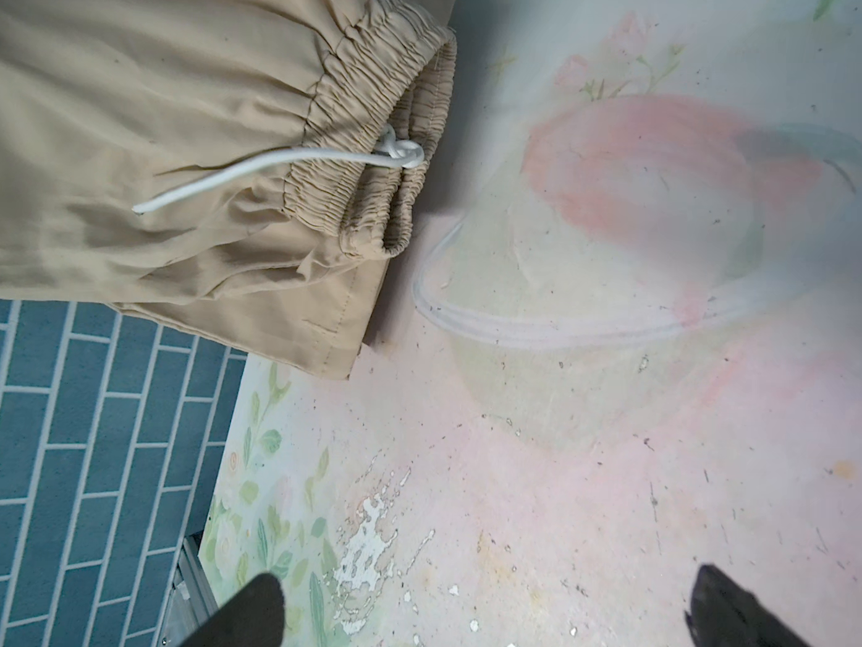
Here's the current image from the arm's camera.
Prompt: Does the beige cloth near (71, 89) lie closer than 20 cm to the tips of the claw?
A) Yes B) No
Response: B

Prompt: Is the white drawstring right of the gripper or left of it?
A) right B) left
Response: B

Prompt: Based on the wrist camera, what up or down move of the end effector aligns it with the white drawstring?
A) 7 cm down B) 7 cm up
Response: B

